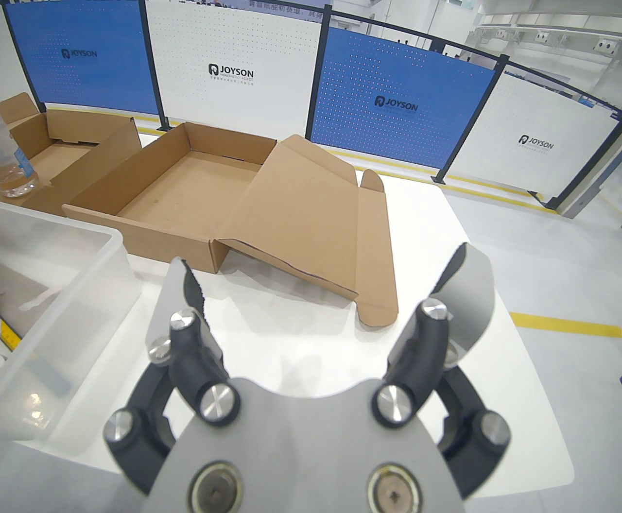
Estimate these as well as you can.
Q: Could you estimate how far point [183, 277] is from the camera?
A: 99 mm
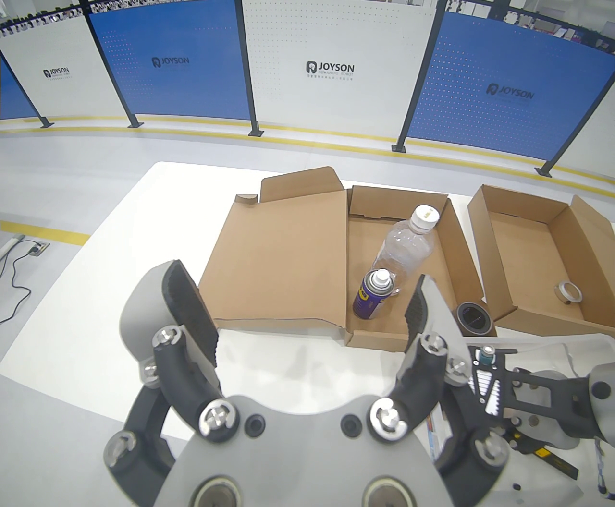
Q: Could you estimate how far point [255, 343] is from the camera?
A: 374 mm
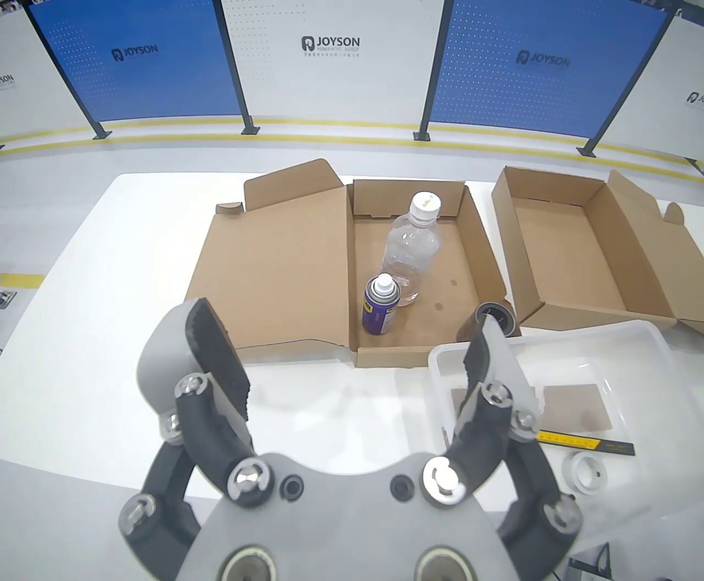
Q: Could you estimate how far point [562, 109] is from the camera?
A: 1928 mm
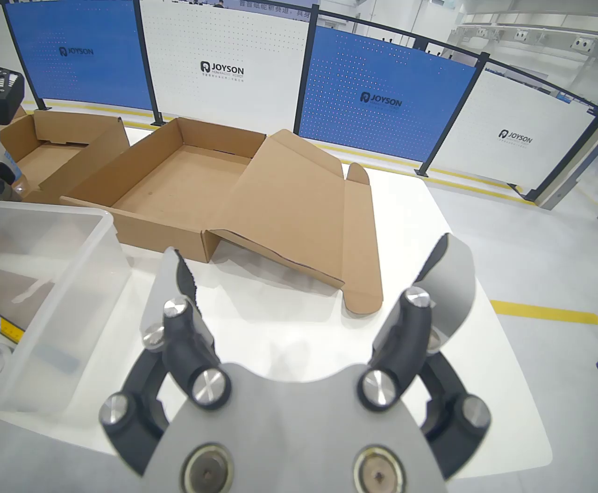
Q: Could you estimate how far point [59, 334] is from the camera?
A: 180 mm
